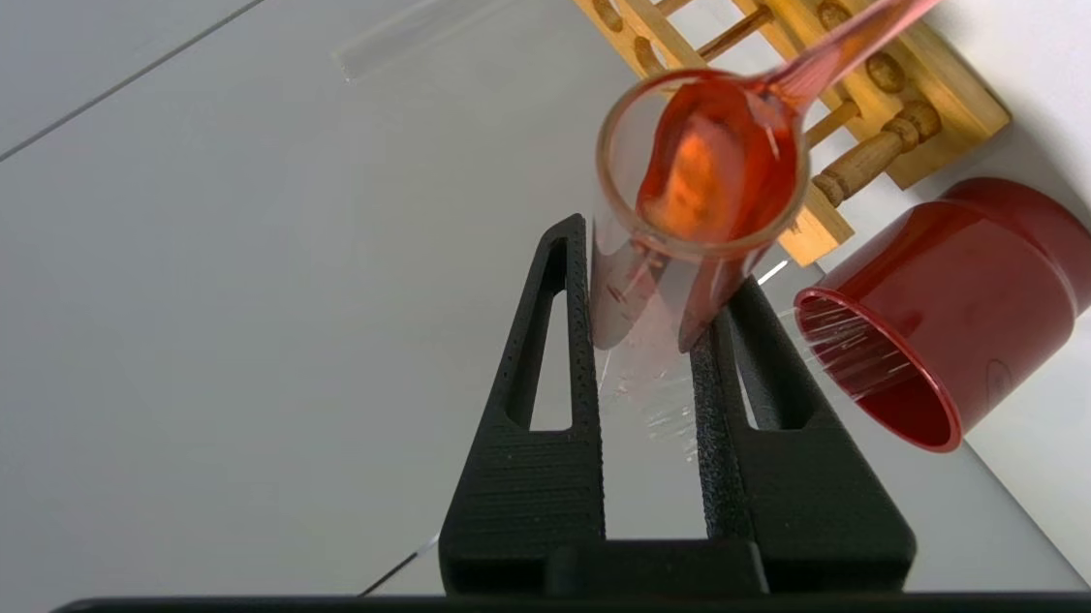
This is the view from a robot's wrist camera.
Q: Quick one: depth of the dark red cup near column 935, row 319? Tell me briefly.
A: Around 223 mm.
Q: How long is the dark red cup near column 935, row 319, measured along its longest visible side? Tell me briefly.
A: That's around 114 mm.
